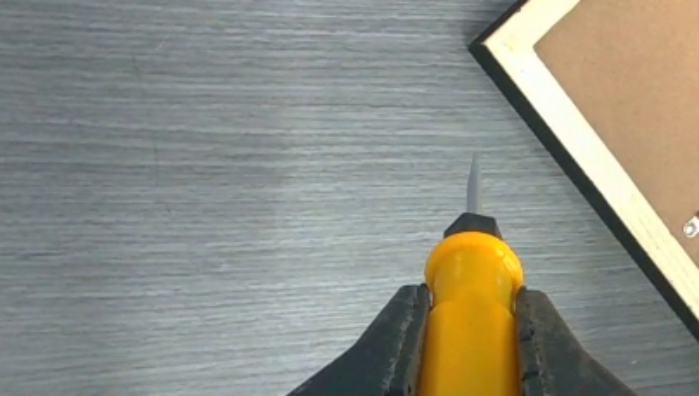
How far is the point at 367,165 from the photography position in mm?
308

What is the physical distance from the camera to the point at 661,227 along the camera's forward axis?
1.061ft

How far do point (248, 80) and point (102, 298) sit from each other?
0.10 meters

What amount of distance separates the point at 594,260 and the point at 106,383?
20.8cm

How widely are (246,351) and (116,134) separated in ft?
0.32

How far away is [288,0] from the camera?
29.6 cm

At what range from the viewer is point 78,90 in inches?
11.28

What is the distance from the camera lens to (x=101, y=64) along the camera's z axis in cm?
28.7

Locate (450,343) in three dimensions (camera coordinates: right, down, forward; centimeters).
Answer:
(1.6, 2.2, 11.3)

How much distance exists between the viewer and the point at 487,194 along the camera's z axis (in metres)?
0.32

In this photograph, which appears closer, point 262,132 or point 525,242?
point 262,132

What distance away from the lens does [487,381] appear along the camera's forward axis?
10.4 centimetres

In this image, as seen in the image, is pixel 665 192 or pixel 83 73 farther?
pixel 665 192

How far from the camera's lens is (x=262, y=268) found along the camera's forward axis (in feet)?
1.00

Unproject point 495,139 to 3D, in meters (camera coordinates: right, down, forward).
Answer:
(0.063, -0.025, 0.316)

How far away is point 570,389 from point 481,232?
0.197 ft

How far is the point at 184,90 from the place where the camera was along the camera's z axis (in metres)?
0.29

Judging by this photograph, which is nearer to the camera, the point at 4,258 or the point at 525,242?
the point at 4,258

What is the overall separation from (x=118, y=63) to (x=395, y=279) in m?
0.13

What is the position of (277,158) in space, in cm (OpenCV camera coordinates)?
(-2.6, -1.5, 30.1)

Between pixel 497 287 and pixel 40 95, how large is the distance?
0.691 ft
